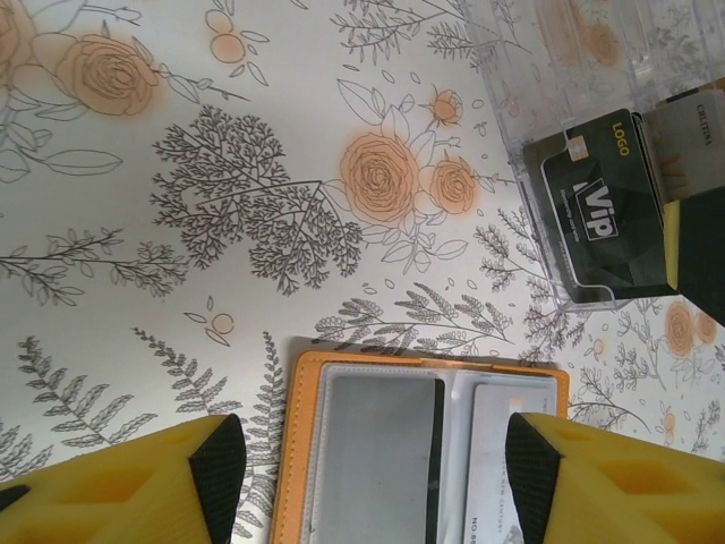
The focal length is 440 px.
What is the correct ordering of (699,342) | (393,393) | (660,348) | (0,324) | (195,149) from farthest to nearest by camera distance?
(699,342)
(660,348)
(393,393)
(195,149)
(0,324)

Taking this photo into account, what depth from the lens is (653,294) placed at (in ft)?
0.71

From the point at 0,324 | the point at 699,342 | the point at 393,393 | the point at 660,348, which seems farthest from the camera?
the point at 699,342

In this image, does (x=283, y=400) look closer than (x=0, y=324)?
No

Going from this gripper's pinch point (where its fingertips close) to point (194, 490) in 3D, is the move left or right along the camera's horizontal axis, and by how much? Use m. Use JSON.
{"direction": "left", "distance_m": 0.029}

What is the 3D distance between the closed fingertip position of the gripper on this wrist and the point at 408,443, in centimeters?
9.4

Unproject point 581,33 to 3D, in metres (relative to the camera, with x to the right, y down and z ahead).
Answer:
(0.137, -0.152, 0.277)

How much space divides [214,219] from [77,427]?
79 mm

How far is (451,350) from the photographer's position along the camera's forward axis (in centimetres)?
20.8

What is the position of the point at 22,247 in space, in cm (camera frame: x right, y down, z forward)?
(-10.2, -0.7, 13.0)

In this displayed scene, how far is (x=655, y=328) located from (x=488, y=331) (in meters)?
0.15

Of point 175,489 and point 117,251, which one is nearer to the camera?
point 175,489

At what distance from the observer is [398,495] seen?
175 mm

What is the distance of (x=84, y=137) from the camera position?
139 millimetres

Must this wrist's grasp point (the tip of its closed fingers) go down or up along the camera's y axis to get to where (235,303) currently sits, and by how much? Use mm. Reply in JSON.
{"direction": "up", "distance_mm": 23}

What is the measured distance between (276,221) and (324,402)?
0.233 feet

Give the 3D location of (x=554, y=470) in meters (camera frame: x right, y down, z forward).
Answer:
(0.030, 0.032, 0.070)

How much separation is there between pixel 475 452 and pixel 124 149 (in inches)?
7.24

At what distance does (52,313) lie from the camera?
13.2 centimetres

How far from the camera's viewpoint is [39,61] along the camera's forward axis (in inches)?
5.30

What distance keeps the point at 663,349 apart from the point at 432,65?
0.25m

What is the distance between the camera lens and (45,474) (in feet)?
0.22

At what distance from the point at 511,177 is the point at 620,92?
0.431 ft

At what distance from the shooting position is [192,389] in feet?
0.49

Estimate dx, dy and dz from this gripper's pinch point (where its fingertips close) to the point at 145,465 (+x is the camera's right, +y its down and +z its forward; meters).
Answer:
(-0.037, -0.004, -0.024)

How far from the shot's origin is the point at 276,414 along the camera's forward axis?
6.48 inches

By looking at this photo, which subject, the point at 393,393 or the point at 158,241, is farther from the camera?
the point at 393,393
